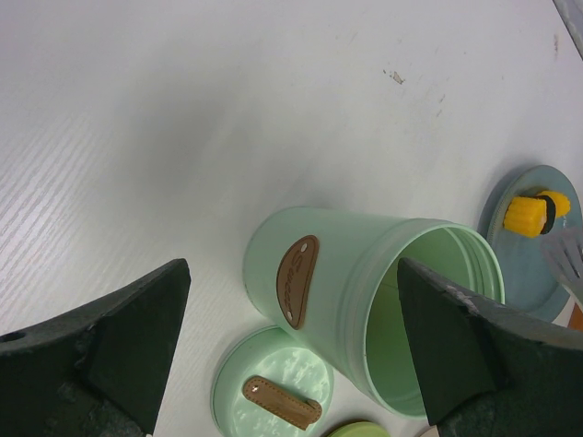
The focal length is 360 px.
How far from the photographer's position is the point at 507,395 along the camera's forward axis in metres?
0.070

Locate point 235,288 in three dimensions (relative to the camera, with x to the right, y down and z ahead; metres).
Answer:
(-0.045, 0.056, 0.290)

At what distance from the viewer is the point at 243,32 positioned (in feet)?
0.901

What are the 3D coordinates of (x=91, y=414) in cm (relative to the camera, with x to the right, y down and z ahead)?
(-4.4, 4.4, 8.0)

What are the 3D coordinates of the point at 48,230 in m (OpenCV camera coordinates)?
(-0.154, 0.007, 0.227)

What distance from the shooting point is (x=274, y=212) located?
300mm

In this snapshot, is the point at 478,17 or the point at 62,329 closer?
the point at 62,329

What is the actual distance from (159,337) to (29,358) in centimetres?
5.8

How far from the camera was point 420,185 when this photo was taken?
376mm

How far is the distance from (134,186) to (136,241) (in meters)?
0.038

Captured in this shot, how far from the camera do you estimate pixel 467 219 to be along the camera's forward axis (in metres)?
0.417

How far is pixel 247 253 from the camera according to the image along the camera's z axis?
0.286m

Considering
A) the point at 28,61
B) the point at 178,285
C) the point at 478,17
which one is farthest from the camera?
the point at 478,17

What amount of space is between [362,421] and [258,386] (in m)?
0.149

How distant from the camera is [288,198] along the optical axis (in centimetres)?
30.5

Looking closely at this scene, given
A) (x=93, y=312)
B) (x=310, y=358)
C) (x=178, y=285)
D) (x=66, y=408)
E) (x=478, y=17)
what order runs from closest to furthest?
(x=66, y=408) → (x=93, y=312) → (x=178, y=285) → (x=310, y=358) → (x=478, y=17)

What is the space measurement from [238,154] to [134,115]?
0.077m

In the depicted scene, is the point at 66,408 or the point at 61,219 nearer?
the point at 66,408

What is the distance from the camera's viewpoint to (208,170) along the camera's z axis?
0.271 metres

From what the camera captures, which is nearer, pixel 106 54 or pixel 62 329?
pixel 62 329

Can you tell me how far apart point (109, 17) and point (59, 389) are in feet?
0.797

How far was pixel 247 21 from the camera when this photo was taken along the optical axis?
276 millimetres

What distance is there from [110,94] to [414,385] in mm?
260
